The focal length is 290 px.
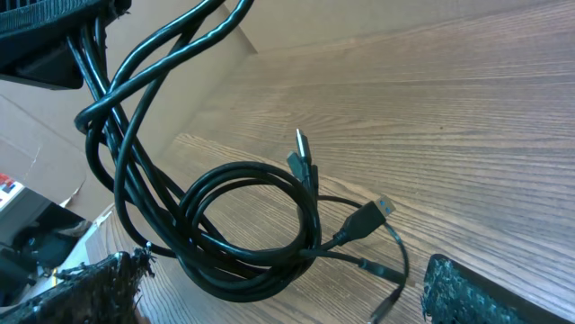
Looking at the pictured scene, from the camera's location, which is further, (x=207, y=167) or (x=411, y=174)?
(x=207, y=167)

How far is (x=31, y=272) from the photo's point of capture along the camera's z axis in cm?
313.1

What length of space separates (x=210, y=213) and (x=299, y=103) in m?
0.301

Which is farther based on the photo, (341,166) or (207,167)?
(207,167)

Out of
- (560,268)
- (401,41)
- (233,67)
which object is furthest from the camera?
(233,67)

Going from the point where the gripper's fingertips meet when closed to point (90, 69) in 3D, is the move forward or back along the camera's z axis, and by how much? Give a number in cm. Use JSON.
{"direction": "forward", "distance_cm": 3.9}

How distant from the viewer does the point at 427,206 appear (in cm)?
33.9

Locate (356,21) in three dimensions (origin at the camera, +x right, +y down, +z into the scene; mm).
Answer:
(163, -320, 665)

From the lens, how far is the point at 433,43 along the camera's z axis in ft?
1.702

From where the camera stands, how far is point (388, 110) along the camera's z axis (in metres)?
0.475

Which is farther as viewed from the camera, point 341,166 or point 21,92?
point 21,92

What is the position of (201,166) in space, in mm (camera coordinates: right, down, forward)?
(-207, 15, 726)

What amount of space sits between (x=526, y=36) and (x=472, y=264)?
1.141 ft

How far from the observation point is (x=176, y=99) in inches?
38.32

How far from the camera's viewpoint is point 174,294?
0.490m

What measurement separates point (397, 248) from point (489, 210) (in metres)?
0.101

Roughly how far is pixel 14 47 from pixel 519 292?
1.247 ft

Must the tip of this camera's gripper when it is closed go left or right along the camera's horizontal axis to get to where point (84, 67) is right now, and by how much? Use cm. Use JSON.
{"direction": "left", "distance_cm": 9.3}

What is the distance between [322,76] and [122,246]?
62.6 centimetres

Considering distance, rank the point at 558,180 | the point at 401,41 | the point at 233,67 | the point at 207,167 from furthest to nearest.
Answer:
the point at 233,67 > the point at 207,167 > the point at 401,41 > the point at 558,180

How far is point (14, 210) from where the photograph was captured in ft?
9.999

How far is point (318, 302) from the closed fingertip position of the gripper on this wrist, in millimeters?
280

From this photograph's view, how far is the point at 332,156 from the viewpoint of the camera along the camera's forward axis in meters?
0.482

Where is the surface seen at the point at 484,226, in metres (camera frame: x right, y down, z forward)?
(0.201, 0.066, 0.291)

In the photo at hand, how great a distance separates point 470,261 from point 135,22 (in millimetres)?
979

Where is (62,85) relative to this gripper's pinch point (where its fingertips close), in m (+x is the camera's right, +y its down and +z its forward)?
(-0.136, -0.081, 0.081)

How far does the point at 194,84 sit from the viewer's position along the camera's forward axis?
100.3 centimetres
